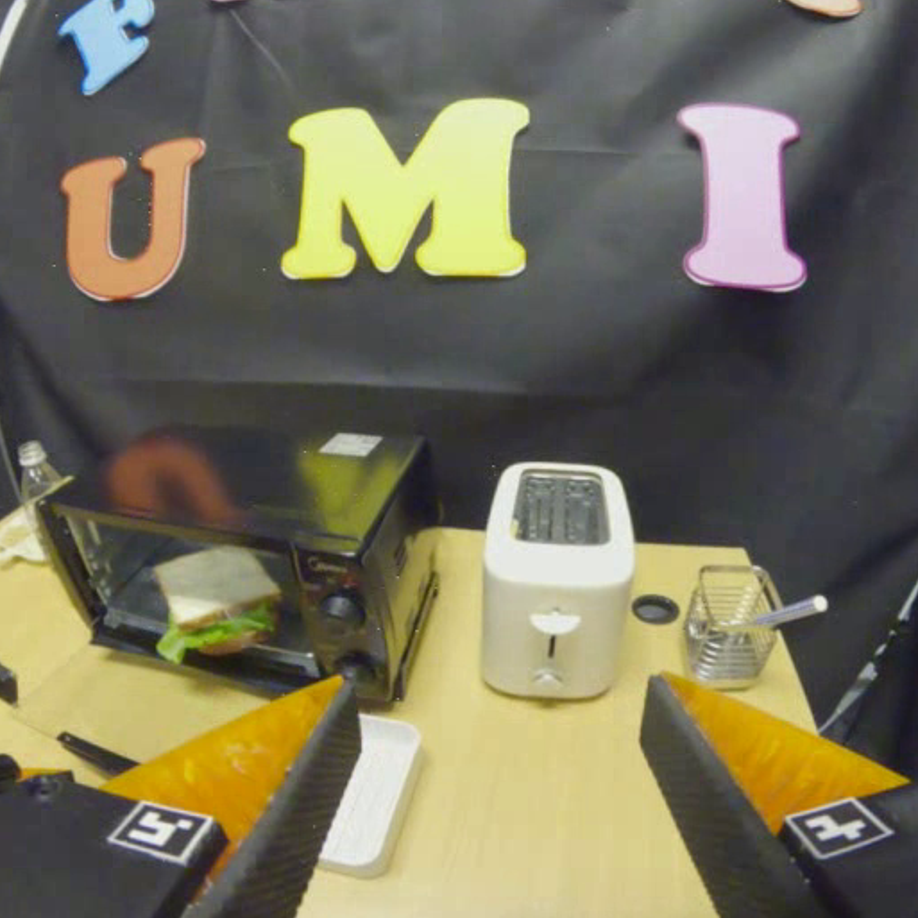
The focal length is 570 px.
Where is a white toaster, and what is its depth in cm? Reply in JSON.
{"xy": [562, 544], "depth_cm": 45.3}
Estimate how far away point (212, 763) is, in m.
0.09
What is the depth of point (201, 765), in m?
0.09
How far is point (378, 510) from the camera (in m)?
0.43
